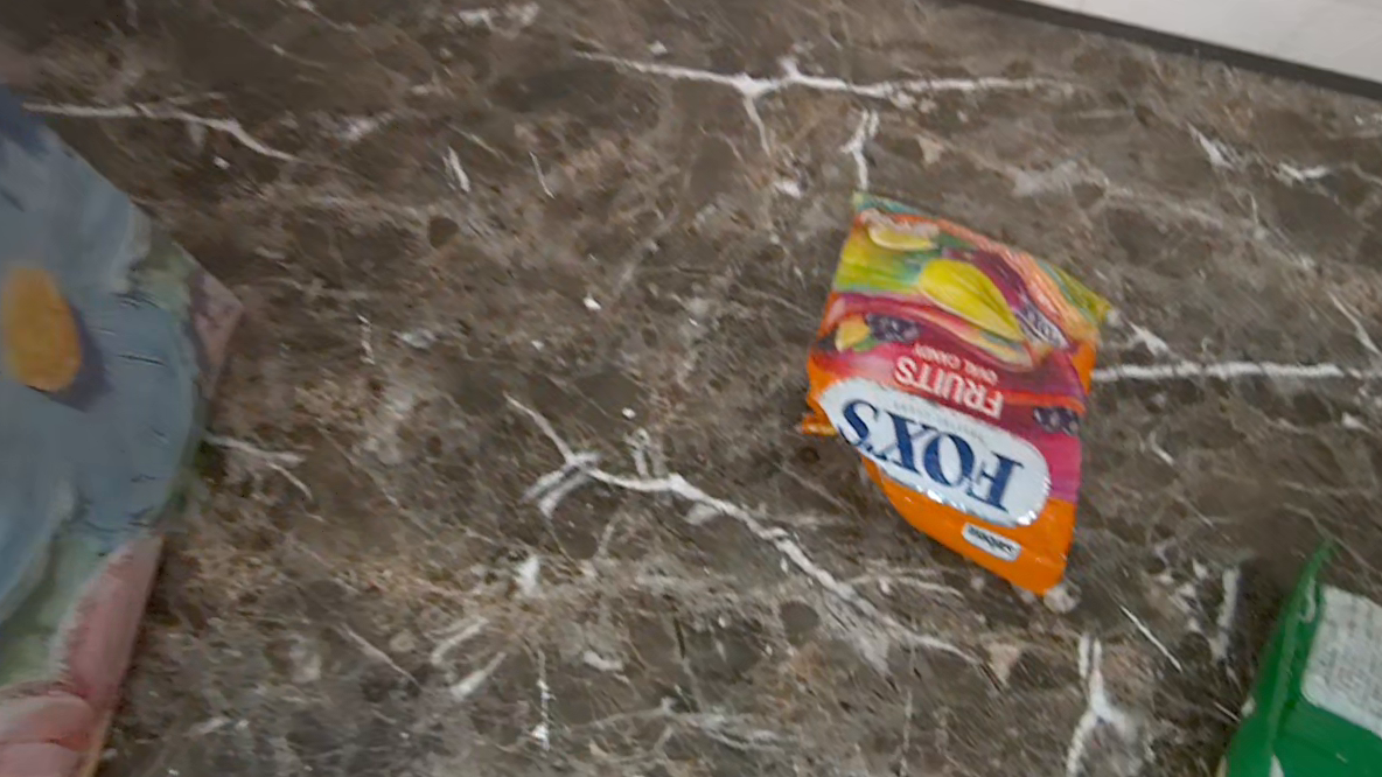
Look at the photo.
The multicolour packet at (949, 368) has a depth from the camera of 32.1 cm.
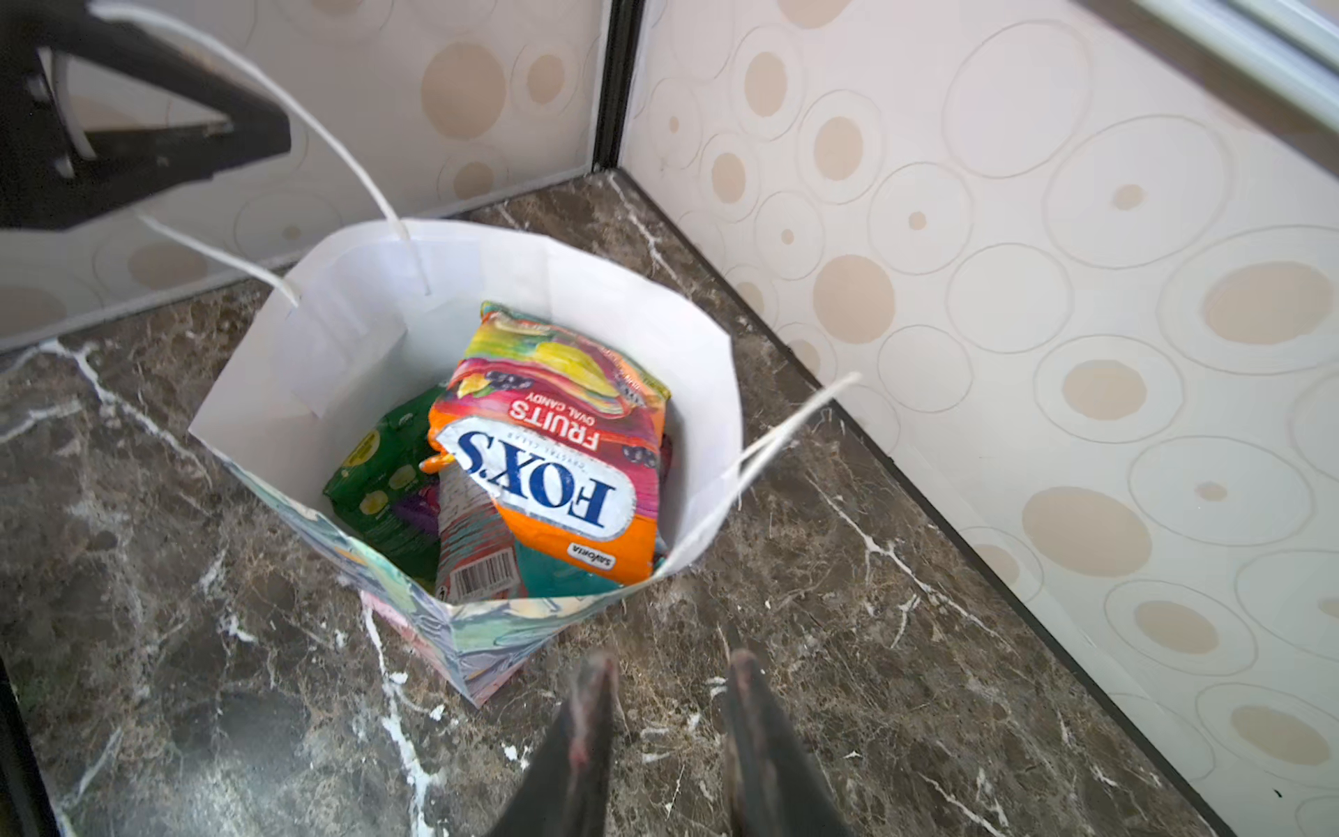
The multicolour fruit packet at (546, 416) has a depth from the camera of 22.8 cm.
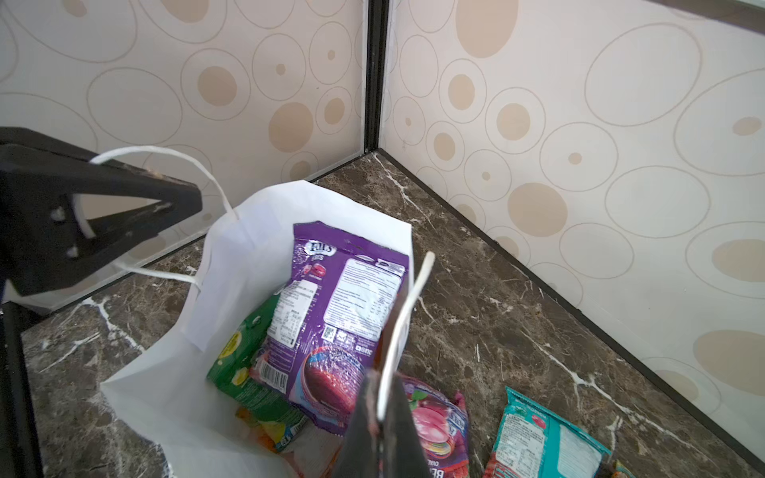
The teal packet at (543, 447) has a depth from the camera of 34.4 cm.
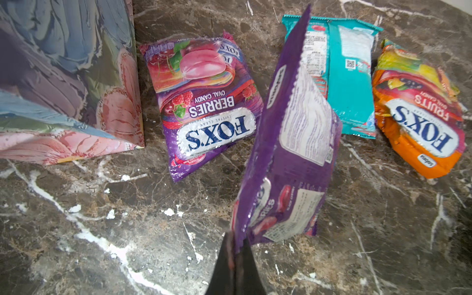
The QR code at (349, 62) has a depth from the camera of 20.1 cm.
